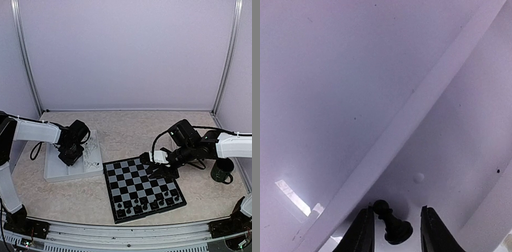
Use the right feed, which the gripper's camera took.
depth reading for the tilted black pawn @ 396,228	8.9 centimetres
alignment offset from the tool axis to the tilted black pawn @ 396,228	left by 0.0 centimetres and down by 0.2 centimetres
